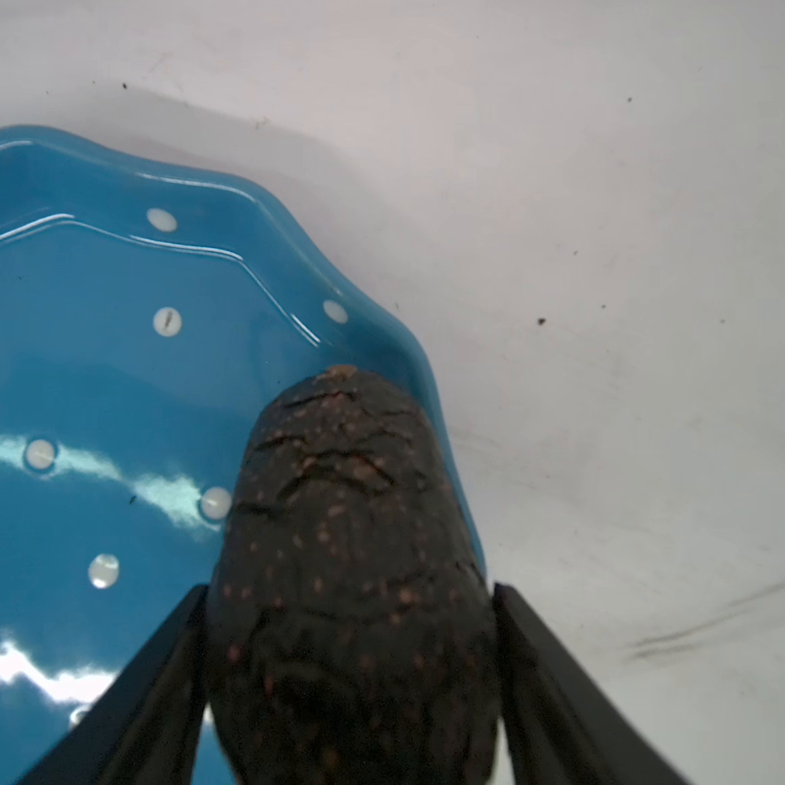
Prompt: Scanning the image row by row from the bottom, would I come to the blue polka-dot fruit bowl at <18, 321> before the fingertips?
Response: No.

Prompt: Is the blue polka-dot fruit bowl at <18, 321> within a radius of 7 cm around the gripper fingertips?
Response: No.

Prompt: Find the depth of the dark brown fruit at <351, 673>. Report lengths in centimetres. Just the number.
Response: 6.4

